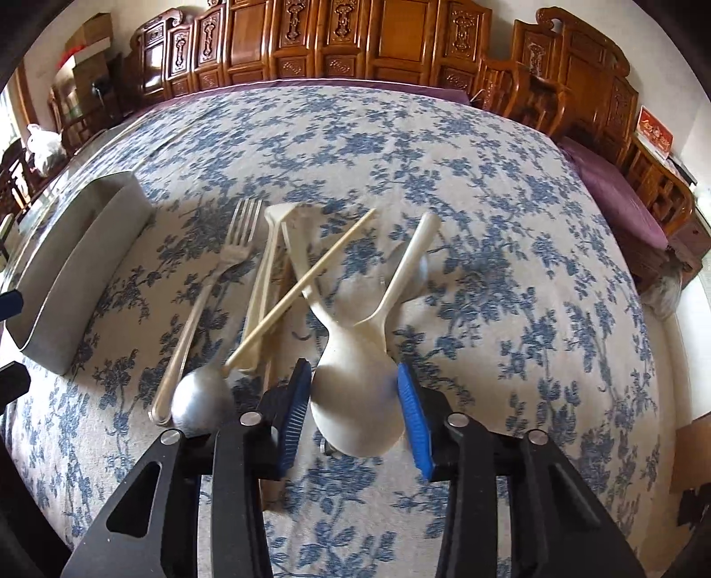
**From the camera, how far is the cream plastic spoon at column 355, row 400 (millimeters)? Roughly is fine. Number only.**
111

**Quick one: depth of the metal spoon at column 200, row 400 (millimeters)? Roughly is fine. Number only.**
125

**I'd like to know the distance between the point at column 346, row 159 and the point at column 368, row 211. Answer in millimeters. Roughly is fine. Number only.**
92

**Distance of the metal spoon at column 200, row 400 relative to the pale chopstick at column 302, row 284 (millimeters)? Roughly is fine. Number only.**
93

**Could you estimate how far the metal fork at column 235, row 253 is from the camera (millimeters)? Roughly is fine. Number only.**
195

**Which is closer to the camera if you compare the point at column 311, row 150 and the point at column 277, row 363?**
point at column 277, row 363

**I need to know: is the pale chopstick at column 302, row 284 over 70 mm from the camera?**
yes

